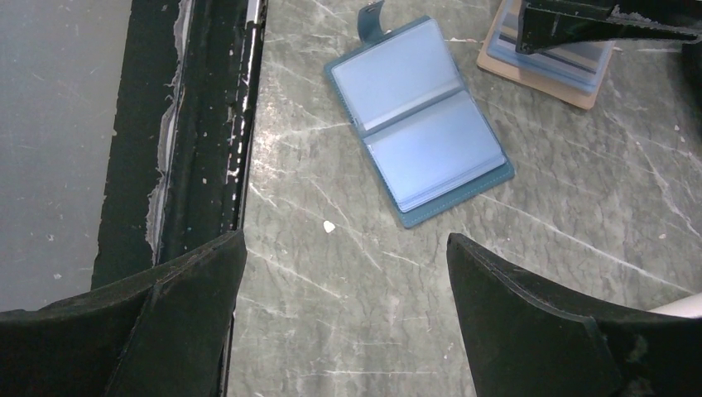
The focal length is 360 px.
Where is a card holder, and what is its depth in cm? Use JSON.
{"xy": [427, 138], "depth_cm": 29.5}
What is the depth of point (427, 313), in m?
0.29
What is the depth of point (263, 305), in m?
0.30
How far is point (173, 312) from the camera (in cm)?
9.3
